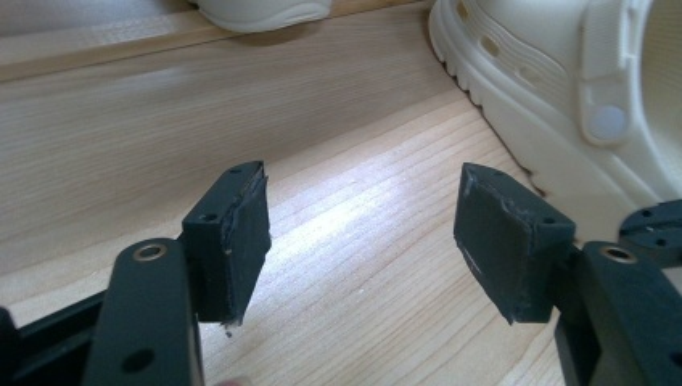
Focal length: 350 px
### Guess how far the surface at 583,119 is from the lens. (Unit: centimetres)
17.5

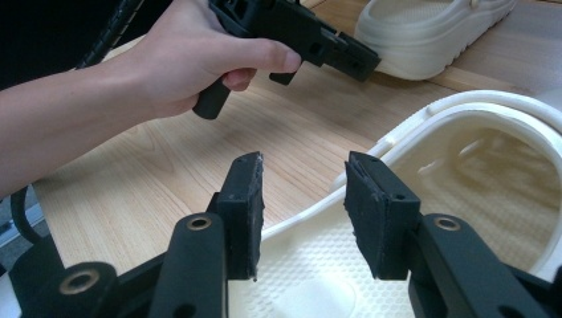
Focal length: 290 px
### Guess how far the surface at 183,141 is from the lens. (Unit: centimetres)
27.5

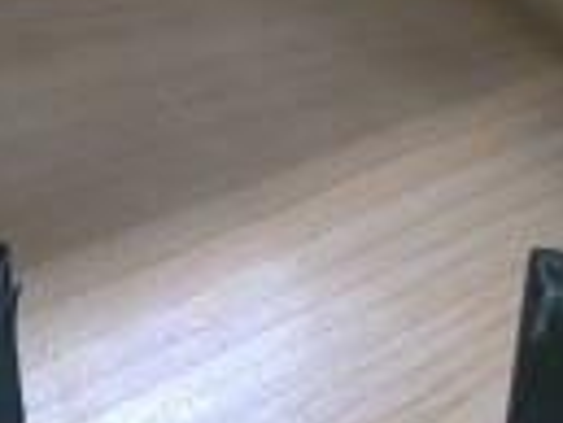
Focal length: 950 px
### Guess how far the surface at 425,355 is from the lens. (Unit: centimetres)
22.2

